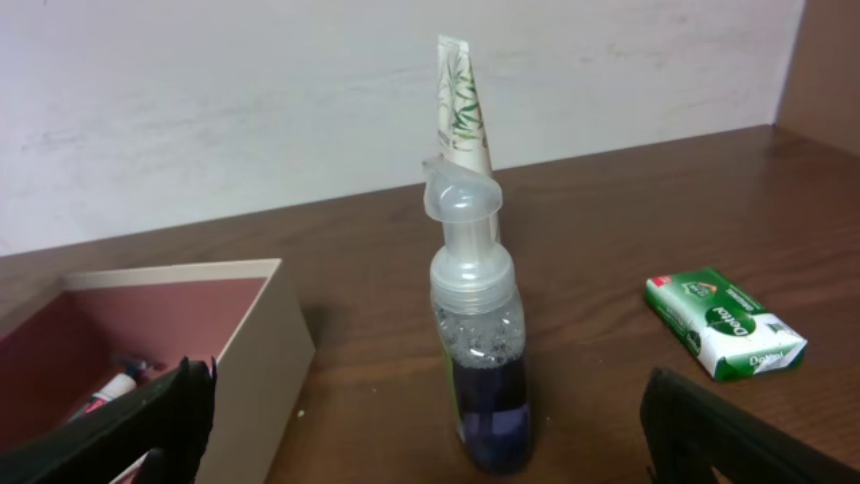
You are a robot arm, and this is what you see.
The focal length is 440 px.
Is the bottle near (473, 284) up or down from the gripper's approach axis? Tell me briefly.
The gripper should go down.
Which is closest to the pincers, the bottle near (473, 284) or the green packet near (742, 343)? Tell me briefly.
I'd say the bottle.
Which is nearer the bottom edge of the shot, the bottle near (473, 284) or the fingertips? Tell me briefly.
The fingertips are closer to the bottom edge than the bottle near (473, 284).
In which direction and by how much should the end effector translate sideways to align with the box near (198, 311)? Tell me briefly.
My estimate is 7.4 inches to the left.
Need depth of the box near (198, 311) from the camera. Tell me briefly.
Close to 13.9 inches.
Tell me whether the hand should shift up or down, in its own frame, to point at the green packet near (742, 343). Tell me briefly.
Move down.
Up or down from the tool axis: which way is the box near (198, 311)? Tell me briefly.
Go down.
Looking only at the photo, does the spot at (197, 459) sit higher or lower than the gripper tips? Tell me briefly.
In the photo, the spot at (197, 459) appears lower than the gripper tips.
